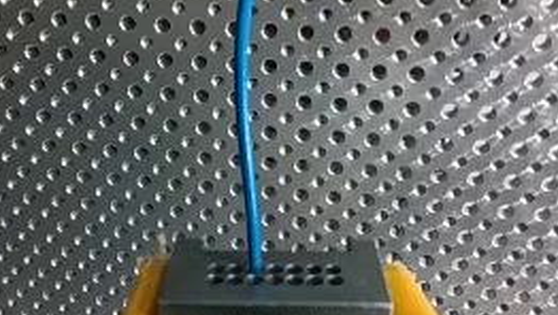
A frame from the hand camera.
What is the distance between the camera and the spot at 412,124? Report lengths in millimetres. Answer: The spot at 412,124 sits about 362mm away.
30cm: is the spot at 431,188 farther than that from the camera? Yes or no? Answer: Yes
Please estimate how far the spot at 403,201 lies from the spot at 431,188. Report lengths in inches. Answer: I get 0.8in.
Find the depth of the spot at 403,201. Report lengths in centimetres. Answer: The depth is 38.8cm.
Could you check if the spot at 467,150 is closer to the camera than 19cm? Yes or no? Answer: No
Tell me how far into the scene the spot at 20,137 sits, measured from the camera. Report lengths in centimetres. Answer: 40.3cm.
